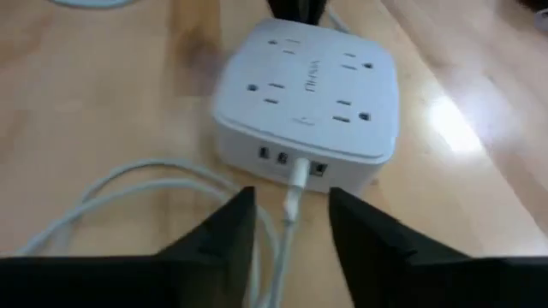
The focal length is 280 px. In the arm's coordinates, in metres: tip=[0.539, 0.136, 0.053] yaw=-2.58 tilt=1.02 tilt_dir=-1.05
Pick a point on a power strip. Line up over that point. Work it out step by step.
Power strip: at (305, 106)
Going straight down, the gripper lands at: (286, 240)
Gap right in the image: about 0.005 m
Gap up in the image: about 0.053 m
Image right, in the arm's axes = (cos(yaw), sin(yaw)) = (cos(-2.58), sin(-2.58)) = (-0.846, -0.533)
Image up, in the arm's axes = (-sin(yaw), cos(yaw)) = (0.533, -0.846)
Move = gap right * image right + gap up * image up = 0.005 * (-0.846, -0.533) + 0.053 * (0.533, -0.846) = (0.024, -0.048) m
New position = tip + move = (0.539, 0.136) + (0.024, -0.048) = (0.563, 0.088) m
Distance to move = sqrt(0.024^2 + (-0.048)^2) = 0.054 m
Lined up before moving (within 0.02 m)? 0.054 >= 0.02, so no
